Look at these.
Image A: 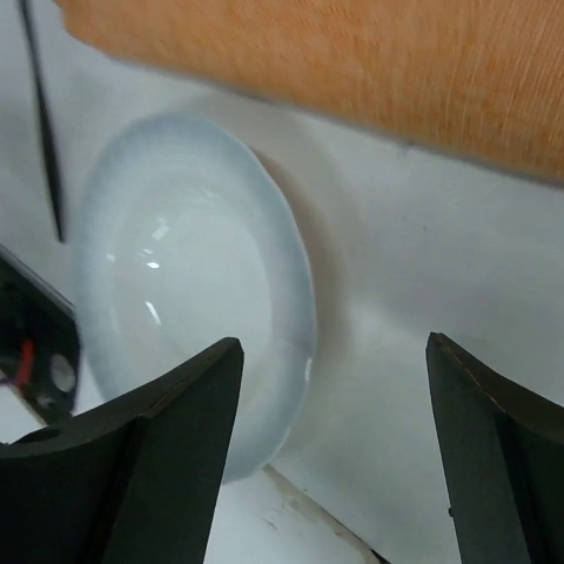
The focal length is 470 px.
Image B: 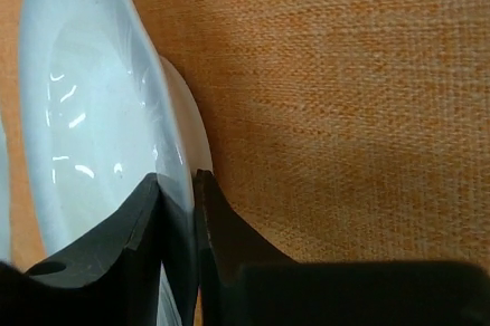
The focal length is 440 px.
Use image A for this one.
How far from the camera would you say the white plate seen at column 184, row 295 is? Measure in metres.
It's about 0.266 meters away.
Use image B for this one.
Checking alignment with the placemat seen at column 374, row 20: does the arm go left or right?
Looks like right.
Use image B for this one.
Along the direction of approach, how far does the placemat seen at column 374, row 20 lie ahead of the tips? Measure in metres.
That'd be 0.007 meters.
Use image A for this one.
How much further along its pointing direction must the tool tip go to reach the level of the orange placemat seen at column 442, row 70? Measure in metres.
0.077 meters forward.
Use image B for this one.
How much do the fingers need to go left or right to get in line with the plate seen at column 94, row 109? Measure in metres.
0.042 meters to the left, more or less.
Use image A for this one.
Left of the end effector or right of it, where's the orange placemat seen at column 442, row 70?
The orange placemat seen at column 442, row 70? right.
